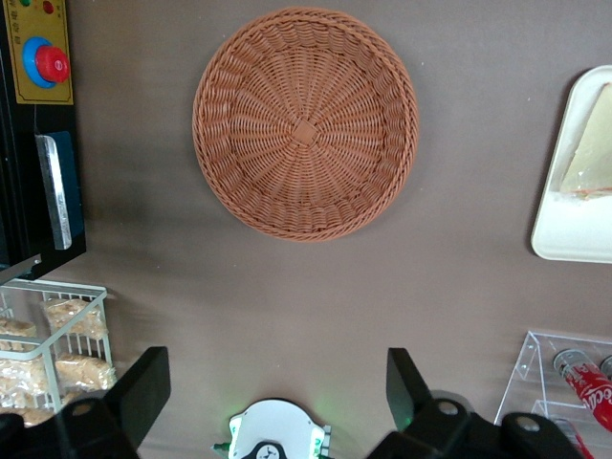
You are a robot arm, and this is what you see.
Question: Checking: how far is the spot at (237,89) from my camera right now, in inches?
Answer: Close to 19.9 in.

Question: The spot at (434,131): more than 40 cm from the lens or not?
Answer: yes

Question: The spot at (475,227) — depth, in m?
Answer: The depth is 0.556 m.

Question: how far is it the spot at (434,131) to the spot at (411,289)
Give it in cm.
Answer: It comes to 24.9 cm.

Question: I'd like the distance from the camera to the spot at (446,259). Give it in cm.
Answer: Approximately 57.9 cm.

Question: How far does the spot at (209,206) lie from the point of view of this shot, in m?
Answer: The camera is 0.583 m from the spot at (209,206).

